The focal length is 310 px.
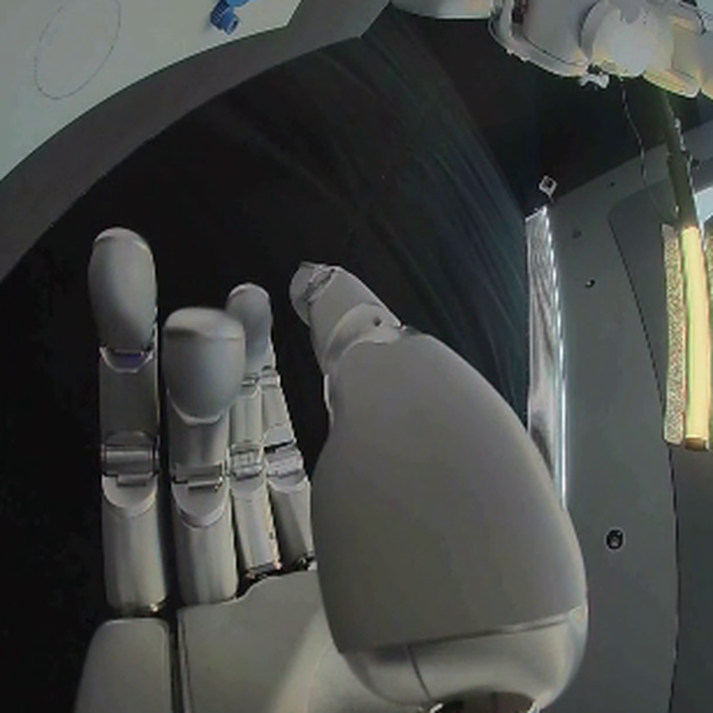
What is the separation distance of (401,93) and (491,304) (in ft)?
3.487

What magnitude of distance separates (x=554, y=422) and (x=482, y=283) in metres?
0.731

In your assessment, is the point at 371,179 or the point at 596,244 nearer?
the point at 371,179

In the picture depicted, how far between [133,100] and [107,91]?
42 millimetres

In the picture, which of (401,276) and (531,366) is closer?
(401,276)

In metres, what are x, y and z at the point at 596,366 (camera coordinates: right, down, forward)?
(1.413, 0.022, 1.534)

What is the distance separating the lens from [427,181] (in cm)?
140.5

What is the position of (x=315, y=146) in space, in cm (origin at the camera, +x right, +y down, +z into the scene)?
(-12.3, -54.4, 92.2)

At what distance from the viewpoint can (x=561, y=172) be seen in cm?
285.6

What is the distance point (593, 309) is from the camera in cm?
176.4

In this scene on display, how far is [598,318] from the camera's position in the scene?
1696mm

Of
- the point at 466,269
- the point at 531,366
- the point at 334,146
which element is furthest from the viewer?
the point at 531,366

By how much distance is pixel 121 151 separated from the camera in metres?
0.231

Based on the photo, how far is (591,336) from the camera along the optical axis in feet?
5.484

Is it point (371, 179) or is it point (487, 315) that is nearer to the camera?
point (371, 179)

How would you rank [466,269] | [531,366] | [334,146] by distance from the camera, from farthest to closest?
1. [531,366]
2. [466,269]
3. [334,146]

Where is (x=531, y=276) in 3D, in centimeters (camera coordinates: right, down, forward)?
(149.6, -56.5, 242.2)

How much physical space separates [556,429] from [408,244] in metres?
1.153

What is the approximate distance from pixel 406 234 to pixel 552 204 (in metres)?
2.820

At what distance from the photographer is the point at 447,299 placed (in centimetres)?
124.6

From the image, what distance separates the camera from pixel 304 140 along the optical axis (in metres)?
0.895

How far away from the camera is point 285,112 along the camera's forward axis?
2.843 feet

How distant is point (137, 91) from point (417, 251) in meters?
1.081
